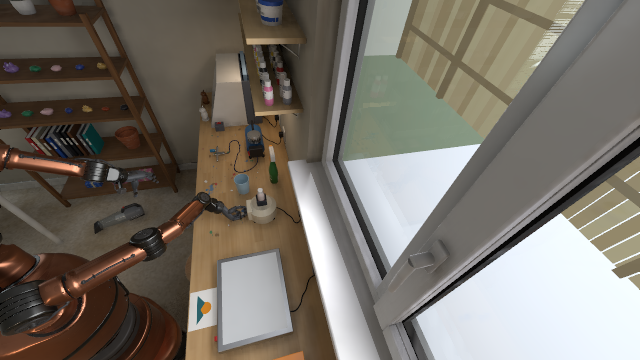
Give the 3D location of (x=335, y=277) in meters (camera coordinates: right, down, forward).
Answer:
(0.048, 0.300, 0.789)

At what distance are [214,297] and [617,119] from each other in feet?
4.058

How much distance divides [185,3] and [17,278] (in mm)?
1689

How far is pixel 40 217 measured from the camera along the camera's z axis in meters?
2.172

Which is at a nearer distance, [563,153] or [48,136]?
[563,153]

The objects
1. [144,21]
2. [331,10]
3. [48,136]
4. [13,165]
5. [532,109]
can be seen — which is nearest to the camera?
[532,109]

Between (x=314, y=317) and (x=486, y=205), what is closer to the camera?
(x=486, y=205)

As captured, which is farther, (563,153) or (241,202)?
(241,202)

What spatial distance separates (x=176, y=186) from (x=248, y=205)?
1597mm

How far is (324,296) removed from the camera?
2.456 feet

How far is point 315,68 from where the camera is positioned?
2.625 ft

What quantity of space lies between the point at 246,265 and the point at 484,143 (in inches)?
41.90

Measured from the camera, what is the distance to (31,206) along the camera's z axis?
7.323 ft

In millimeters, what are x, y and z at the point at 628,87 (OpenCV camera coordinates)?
(214, -64, 178)

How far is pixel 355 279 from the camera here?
0.790 m

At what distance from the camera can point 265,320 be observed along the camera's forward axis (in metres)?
1.000

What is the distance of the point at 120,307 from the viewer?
109.5cm

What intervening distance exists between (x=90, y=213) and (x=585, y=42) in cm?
303.6

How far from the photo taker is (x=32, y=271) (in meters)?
0.920

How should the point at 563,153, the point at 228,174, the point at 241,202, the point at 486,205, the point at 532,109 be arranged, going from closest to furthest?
the point at 563,153 < the point at 532,109 < the point at 486,205 < the point at 241,202 < the point at 228,174

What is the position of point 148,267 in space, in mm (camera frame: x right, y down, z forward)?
(-1324, 675, 1975)

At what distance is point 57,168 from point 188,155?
1.798 metres

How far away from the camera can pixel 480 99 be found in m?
4.219
